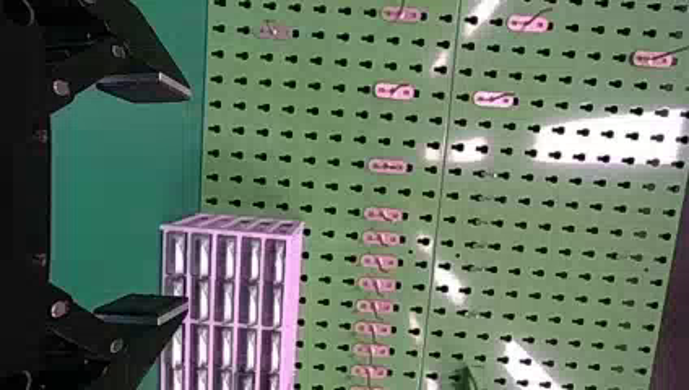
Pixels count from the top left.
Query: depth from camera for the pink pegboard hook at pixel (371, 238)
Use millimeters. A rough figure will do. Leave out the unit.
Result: 733
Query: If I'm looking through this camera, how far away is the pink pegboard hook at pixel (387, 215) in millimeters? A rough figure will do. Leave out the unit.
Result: 727
